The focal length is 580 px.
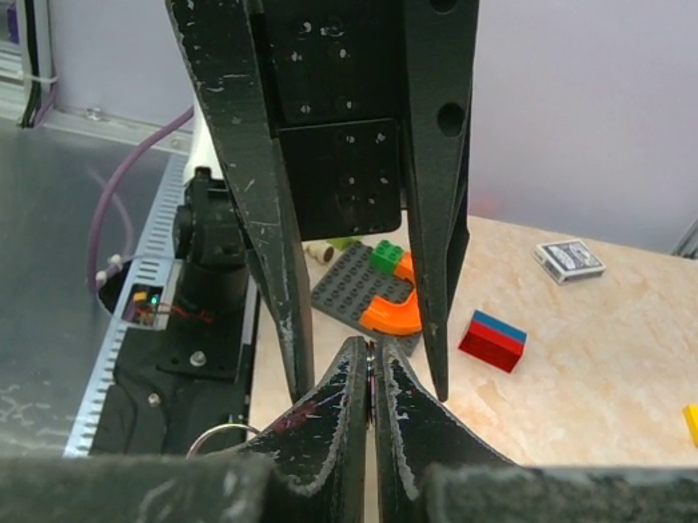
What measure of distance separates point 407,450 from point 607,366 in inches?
26.37

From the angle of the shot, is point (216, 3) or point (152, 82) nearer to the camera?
point (216, 3)

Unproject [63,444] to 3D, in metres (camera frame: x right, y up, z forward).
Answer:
(-0.214, -0.138, 0.444)

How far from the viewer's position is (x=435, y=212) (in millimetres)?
165

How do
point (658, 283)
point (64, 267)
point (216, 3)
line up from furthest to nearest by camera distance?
point (658, 283) > point (64, 267) > point (216, 3)

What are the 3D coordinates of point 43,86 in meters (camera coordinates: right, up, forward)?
(-0.376, 0.217, 0.738)

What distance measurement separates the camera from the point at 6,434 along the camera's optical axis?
440 mm

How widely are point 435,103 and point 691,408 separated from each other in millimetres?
633

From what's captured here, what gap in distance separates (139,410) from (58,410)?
60 mm

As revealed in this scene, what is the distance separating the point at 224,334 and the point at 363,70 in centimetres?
42.1

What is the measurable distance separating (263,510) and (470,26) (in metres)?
0.150

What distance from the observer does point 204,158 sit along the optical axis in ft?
1.600

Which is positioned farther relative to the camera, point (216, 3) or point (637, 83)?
point (637, 83)

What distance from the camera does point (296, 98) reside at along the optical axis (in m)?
0.182

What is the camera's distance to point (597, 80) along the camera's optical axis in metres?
0.769

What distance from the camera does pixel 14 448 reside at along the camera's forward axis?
17.06 inches

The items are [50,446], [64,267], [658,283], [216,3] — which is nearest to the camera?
[216,3]

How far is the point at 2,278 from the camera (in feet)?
1.796

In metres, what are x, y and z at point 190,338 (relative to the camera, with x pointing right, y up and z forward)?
(-0.146, -0.071, 0.545)

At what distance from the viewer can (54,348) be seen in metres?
0.504

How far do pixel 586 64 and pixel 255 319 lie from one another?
54.8 cm

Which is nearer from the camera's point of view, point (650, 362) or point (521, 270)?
point (650, 362)

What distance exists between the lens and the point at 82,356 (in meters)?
0.507
